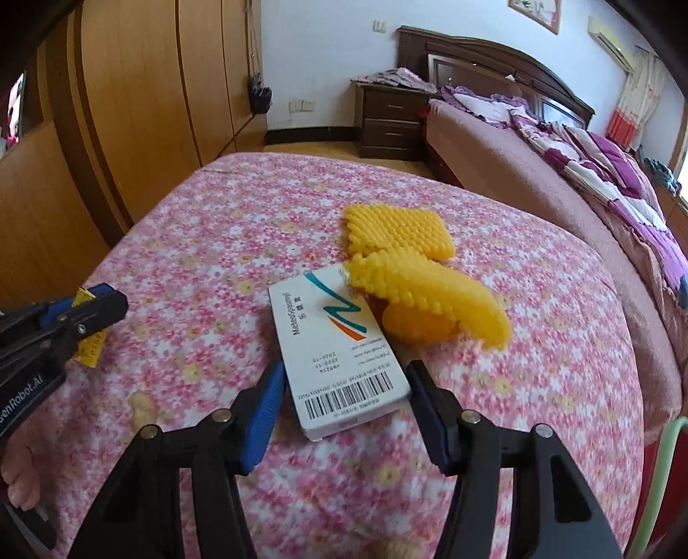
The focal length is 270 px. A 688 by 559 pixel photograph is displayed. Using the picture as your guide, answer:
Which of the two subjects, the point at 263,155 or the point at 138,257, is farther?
the point at 263,155

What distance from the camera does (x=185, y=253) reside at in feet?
0.642

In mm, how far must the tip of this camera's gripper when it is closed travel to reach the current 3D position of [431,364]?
51

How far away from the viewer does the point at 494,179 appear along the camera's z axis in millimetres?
840

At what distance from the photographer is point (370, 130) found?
1.396 meters

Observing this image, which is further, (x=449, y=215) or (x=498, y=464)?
(x=449, y=215)

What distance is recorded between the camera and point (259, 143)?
1.399 meters

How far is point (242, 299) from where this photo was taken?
16.9 centimetres

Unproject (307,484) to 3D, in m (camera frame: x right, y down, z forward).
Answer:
(-0.018, 0.090, 0.104)

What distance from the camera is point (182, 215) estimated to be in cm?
22.9

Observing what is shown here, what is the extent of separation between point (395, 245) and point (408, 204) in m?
0.085

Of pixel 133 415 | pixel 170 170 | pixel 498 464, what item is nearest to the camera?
pixel 498 464

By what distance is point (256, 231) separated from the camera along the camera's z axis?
210 mm

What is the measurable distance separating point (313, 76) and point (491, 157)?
1.328m

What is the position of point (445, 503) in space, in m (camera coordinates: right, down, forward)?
(0.051, 0.103, 0.096)

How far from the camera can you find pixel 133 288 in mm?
169

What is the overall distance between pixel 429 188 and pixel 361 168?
83 millimetres

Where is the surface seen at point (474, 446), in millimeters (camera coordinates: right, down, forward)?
(37, 42, 61)

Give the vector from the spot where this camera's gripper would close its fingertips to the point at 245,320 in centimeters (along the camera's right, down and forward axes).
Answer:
(-6.4, -2.3, 3.0)

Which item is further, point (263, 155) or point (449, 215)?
point (263, 155)

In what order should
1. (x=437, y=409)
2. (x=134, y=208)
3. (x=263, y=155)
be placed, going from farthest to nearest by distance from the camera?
(x=134, y=208), (x=263, y=155), (x=437, y=409)

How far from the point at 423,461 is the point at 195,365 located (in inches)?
5.47

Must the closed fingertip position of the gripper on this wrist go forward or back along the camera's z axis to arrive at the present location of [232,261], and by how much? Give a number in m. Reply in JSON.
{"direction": "forward", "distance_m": 0.059}

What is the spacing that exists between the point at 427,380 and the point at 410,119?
67.63 inches

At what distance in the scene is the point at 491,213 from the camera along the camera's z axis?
242mm

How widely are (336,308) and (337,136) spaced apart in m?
1.964

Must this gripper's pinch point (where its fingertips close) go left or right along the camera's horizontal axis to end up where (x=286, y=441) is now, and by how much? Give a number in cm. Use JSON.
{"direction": "left", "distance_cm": 3.1}
